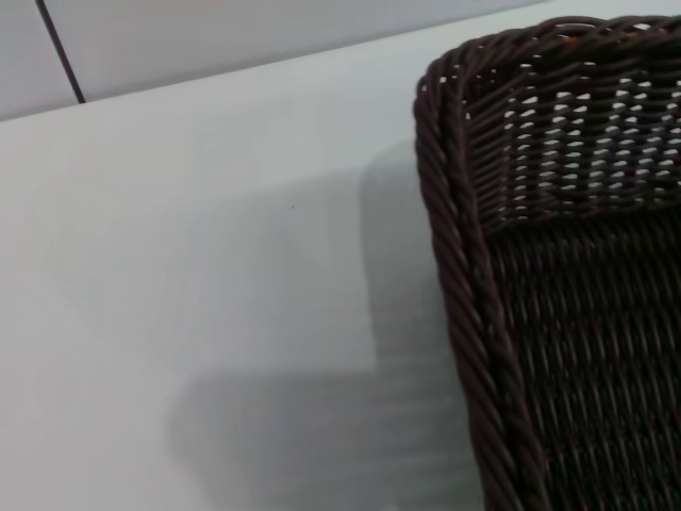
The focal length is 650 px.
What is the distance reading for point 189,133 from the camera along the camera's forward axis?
443 mm

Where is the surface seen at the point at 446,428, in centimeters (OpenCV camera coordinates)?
(5.7, 8.7, 33.2)

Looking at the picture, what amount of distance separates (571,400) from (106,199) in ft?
0.977

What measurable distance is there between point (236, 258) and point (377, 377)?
11.2cm

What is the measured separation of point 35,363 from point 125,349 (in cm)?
4.8

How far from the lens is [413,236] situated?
0.392 meters

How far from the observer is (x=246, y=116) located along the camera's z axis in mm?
448

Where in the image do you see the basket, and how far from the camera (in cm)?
(552, 267), 36.7 cm

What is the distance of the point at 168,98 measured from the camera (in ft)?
1.511

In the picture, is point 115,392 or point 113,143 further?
point 113,143

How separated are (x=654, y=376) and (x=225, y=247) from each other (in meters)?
0.246

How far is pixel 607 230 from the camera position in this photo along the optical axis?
37.9 cm

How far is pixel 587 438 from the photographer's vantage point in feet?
1.039

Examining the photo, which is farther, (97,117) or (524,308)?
(97,117)

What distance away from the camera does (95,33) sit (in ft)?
1.382

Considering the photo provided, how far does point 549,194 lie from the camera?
0.375 meters

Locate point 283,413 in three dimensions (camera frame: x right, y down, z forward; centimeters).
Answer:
(-2.6, 8.1, 33.9)

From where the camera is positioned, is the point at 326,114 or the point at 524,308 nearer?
the point at 524,308

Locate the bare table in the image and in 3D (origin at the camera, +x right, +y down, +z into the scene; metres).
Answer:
(214,267), at (-0.071, 0.006, 0.386)
